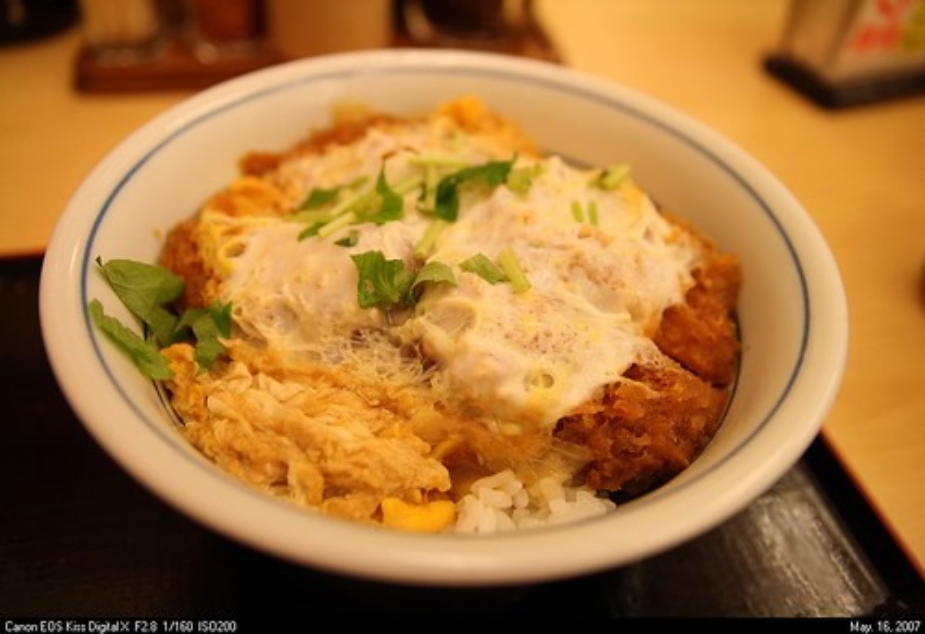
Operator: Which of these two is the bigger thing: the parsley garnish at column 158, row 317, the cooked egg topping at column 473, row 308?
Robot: the cooked egg topping
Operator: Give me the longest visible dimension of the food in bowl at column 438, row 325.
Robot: 5.4 inches
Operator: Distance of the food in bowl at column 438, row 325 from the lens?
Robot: 10.2 inches
